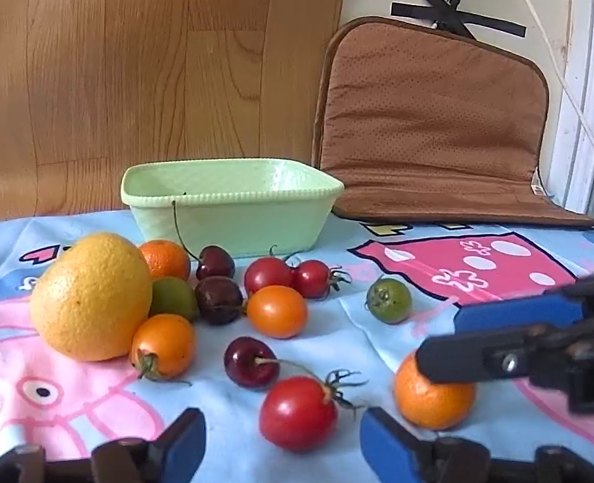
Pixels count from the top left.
The nearer to the camera, of the point at <341, 390> and the point at <266, 128>, is the point at <341, 390>.
Straight-line distance, the point at <228, 471> to the point at <266, 128>: 45.8 centimeters.
The distance from the point at <529, 2> to the point at <168, 254> is 48.3 centimeters.
Judging by eye, the point at <228, 471> is 16.4 centimeters from the camera.
The range from the camera to the point at <542, 306> is 17.6 centimeters.
